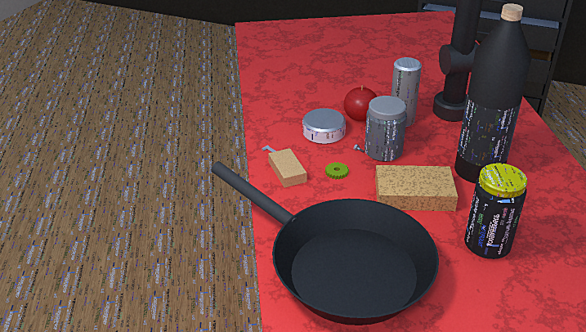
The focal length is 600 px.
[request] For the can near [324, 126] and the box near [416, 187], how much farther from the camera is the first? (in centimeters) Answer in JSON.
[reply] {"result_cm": 15.1}
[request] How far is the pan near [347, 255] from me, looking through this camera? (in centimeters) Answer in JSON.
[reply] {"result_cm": 92.2}
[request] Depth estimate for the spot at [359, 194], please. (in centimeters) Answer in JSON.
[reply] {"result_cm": 104.6}
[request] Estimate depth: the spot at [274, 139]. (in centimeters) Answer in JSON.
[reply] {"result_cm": 118.5}
